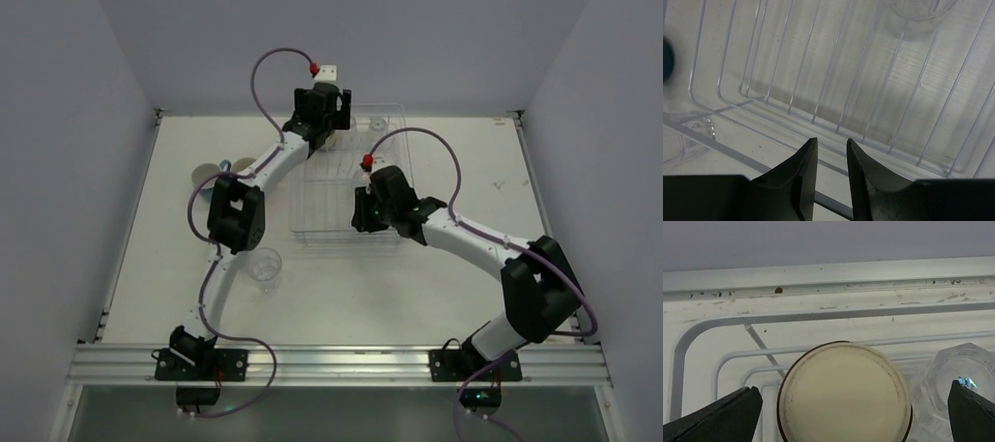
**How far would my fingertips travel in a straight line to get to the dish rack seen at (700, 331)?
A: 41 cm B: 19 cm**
B

